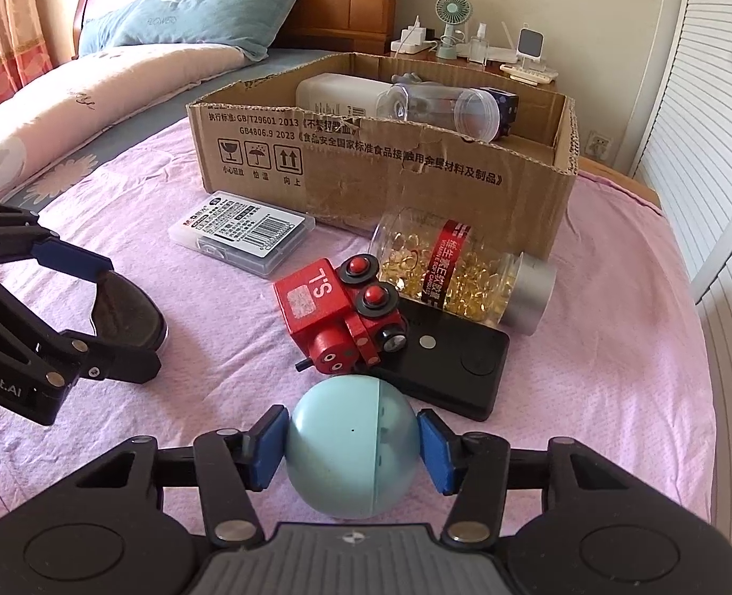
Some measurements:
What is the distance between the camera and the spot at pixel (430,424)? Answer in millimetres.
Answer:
118
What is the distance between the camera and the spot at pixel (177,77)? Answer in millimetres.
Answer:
731
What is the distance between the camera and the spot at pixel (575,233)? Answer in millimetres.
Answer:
280
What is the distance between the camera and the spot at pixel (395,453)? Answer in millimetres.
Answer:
117
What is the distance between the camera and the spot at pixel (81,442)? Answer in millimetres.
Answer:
144
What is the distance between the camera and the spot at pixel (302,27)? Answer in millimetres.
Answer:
1038
